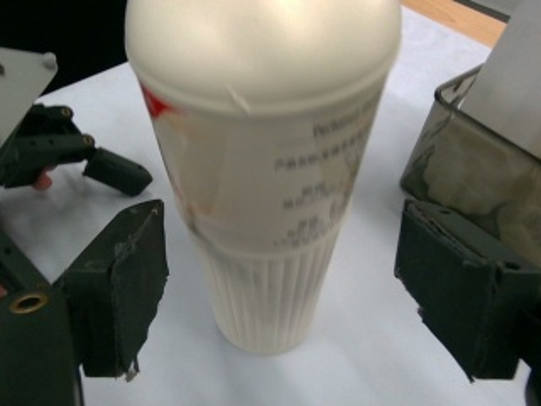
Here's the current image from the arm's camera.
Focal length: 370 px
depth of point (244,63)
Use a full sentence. The camera sees point (244,63) at a depth of 0.072 meters.
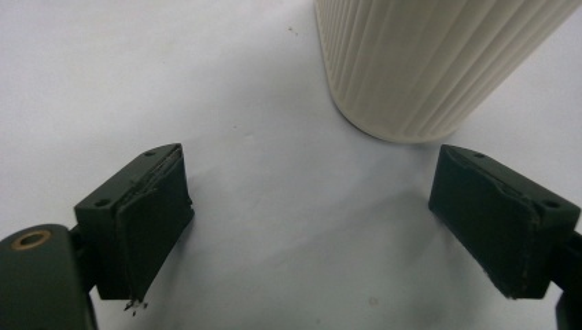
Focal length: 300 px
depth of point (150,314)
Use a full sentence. The camera sees point (150,314) at a depth of 0.092 meters.
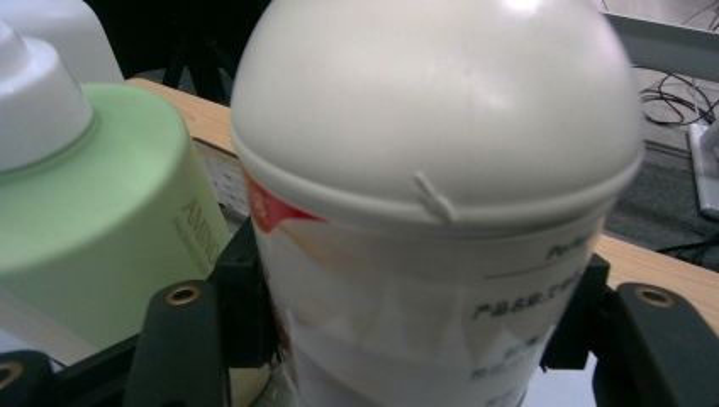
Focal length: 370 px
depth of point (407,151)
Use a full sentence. The camera sees point (407,151) at a depth of 0.044 meters.
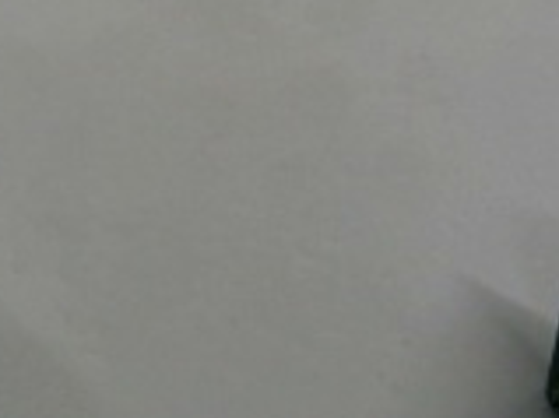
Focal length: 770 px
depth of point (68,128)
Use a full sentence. The camera sees point (68,128) at a depth of 0.112 meters.
